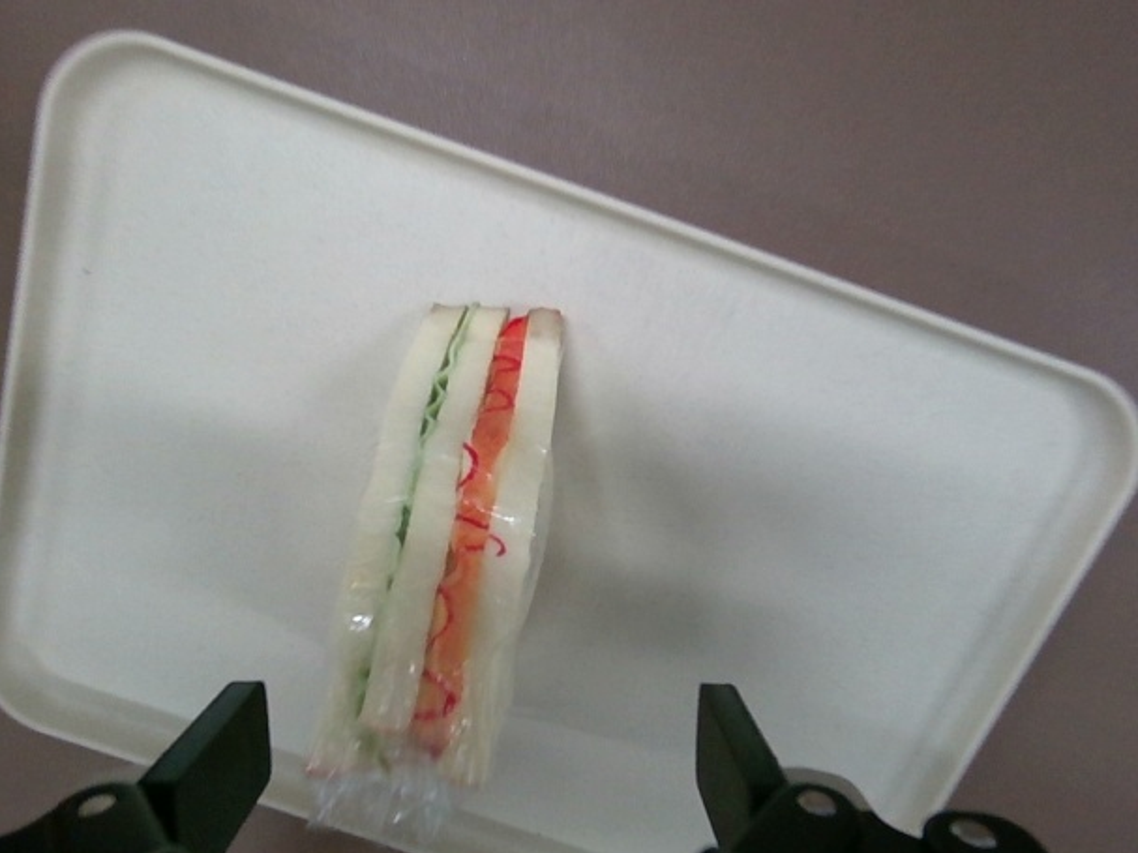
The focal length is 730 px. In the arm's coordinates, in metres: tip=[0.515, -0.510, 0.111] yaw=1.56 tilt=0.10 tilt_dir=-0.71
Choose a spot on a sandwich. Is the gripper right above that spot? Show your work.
Sandwich: pixel (449, 546)
Going straight down, the gripper lands at: (507, 616)
Error right in the image ≈ -0.016 m
Error up in the image ≈ 0.019 m
Image right, in the arm's axes = (cos(yaw), sin(yaw)) = (cos(1.56), sin(1.56)) = (0.011, 1.000)
Image up, in the arm's axes = (-sin(yaw), cos(yaw)) = (-1.000, 0.011)
Move = error right × image right + error up × image up = -0.016 × (0.011, 1.000) + 0.019 × (-1.000, 0.011) = (-0.019, -0.016) m
Goal = tip + move = (0.515, -0.510) + (-0.019, -0.016) = (0.496, -0.526) m
Distance to move = √((-0.019)² + (-0.016)²) = 0.025 m
Lined up (within 0.02 m)? 0.025 ≥ 0.02, so no
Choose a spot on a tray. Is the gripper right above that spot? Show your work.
Tray: pixel (780, 490)
Going straight down, the gripper lands at: (507, 616)
Error right in the image ≈ 0.091 m
Error up in the image ≈ 0.016 m
Image right, in the arm's axes = (cos(yaw), sin(yaw)) = (cos(1.56), sin(1.56)) = (0.011, 1.000)
Image up, in the arm's axes = (-sin(yaw), cos(yaw)) = (-1.000, 0.011)
Move = error right × image right + error up × image up = 0.091 × (0.011, 1.000) + 0.016 × (-1.000, 0.011) = (-0.015, 0.091) m
Goal = tip + move = (0.515, -0.510) + (-0.015, 0.091) = (0.500, -0.419) m
Distance to move = √((-0.015)² + 0.091²) = 0.092 m
Lined up (within 0.02 m)? 0.092 ≥ 0.02, so no
